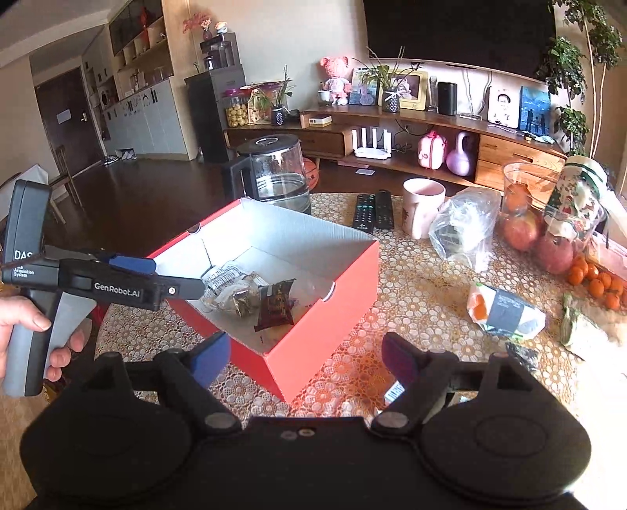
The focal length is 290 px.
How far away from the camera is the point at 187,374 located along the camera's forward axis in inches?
2.97

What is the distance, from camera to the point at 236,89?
2.08m

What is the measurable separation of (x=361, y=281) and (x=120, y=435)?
338 millimetres

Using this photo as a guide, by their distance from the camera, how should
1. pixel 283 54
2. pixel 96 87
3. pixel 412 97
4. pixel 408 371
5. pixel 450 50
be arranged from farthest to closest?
pixel 96 87, pixel 283 54, pixel 412 97, pixel 450 50, pixel 408 371

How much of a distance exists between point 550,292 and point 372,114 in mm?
1515

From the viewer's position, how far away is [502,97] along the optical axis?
123.5cm

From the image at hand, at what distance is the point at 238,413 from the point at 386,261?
343 mm

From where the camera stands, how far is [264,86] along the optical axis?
200.1 centimetres

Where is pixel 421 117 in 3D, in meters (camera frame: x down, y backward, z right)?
(-0.870, -1.437, 0.659)

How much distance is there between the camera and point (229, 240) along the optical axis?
0.52 m

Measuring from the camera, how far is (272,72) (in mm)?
2037

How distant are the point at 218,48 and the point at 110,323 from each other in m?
2.65

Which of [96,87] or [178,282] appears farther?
[96,87]

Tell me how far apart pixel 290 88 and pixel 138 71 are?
253.4 cm

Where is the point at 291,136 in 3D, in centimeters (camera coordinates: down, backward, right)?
(-26.8, -55.4, -3.3)

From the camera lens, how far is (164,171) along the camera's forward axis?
2.81 metres

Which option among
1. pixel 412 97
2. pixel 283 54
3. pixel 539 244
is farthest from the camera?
pixel 283 54

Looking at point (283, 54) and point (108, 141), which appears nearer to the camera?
point (283, 54)

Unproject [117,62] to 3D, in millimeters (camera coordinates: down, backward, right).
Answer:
(-2961, -2724, -2739)

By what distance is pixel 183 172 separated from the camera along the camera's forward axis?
2.65 m

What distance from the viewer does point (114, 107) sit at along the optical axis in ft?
10.73

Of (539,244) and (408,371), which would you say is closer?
(408,371)

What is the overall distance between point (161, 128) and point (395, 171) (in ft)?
8.77
